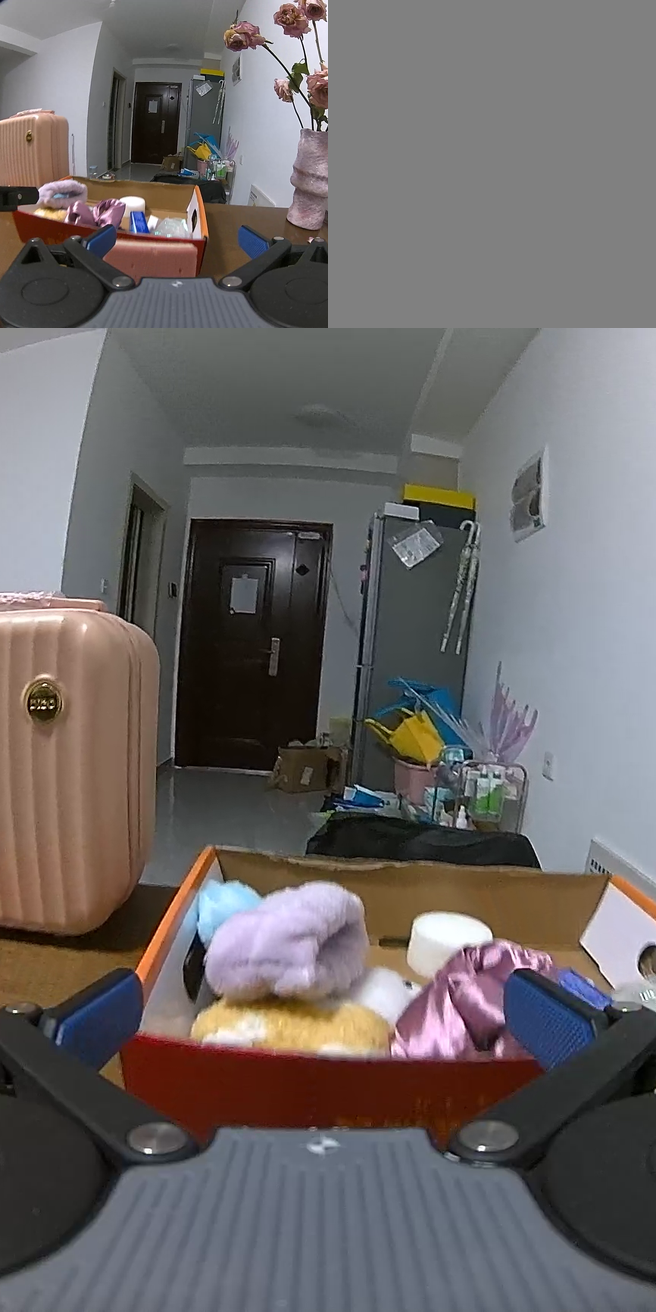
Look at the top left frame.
How distant is the pink sponge block at (152, 257) from the satin cloth at (102, 212) (mm)? Reply in plain English.
The vector from the satin cloth at (102, 212) to the pink sponge block at (152, 257) has a length of 146 millimetres.
As seen in the photo, which lies farther from the camera: the point at (262, 172) or the pink sponge block at (152, 257)? Reply in plain English.
Of the point at (262, 172) and the pink sponge block at (152, 257), the more distant from the viewpoint is the point at (262, 172).
Need depth of the satin cloth at (102, 212) from the camera. In mm, please. Reply in plain English.
In camera coordinates, the satin cloth at (102, 212) has a depth of 290 millimetres.
What depth would a depth sensor at the camera report for the box at (200, 214) (mm)? Reply in plain English.
The box at (200, 214) sits 280 millimetres from the camera.
